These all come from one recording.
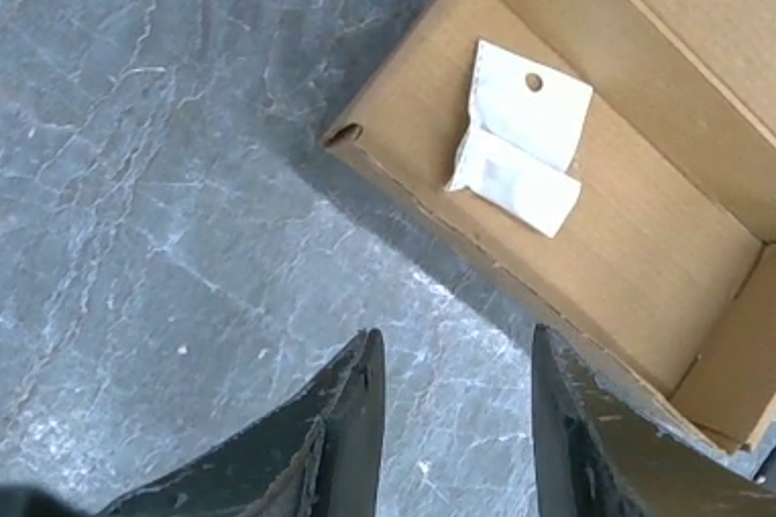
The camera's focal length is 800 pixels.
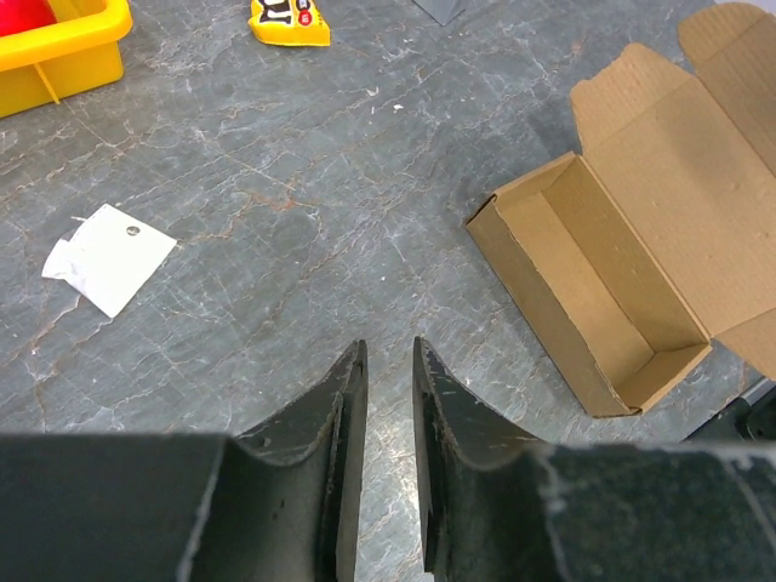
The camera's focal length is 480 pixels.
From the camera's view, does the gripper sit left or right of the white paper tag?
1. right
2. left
1. right
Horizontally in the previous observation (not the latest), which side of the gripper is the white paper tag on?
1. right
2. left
1. right
